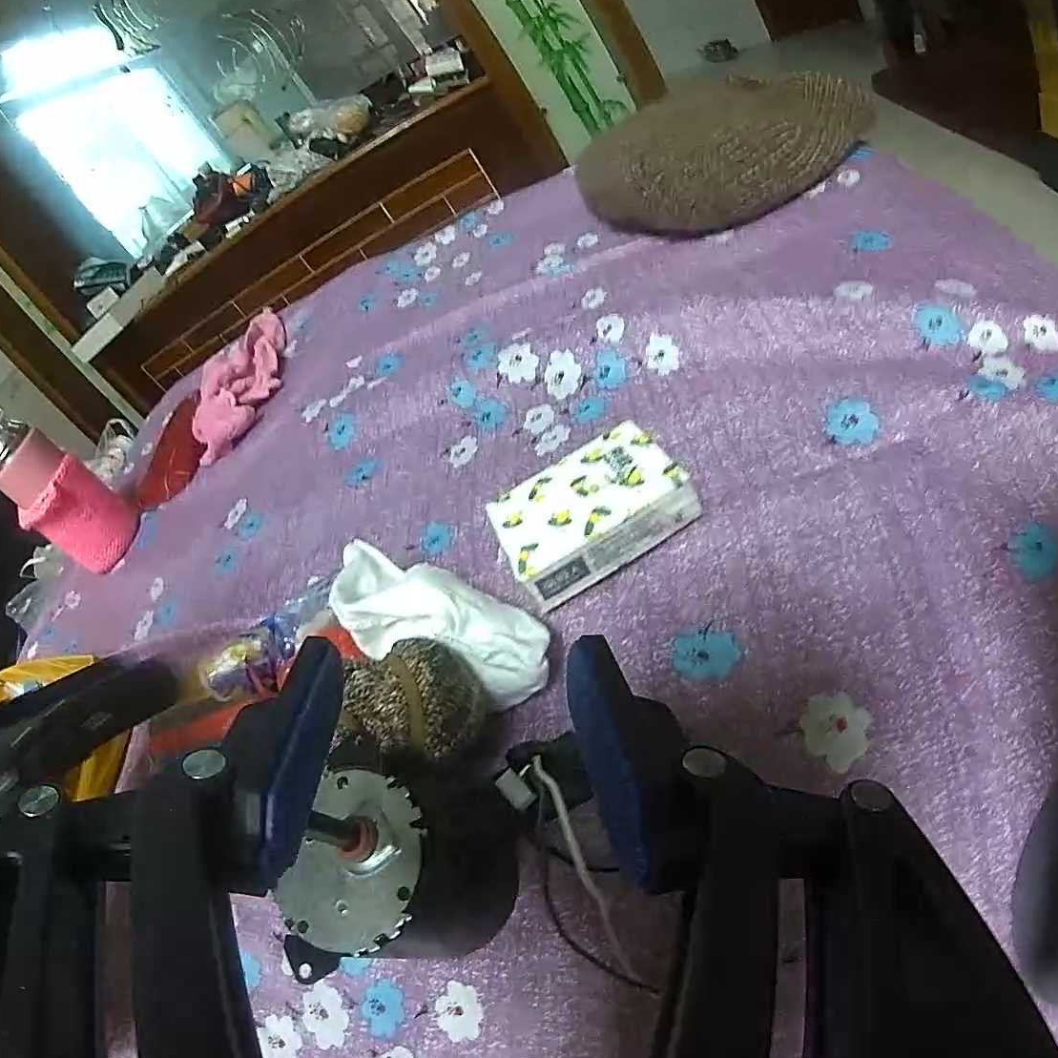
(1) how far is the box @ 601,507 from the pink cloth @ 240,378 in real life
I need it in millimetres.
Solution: It comes to 447 millimetres.
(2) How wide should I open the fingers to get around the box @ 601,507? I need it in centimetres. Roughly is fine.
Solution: Best guess: 7 centimetres.
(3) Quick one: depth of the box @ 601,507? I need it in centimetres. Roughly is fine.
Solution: Depth: 20 centimetres.
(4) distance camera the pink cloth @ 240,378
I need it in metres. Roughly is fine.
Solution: 0.54 metres or so.
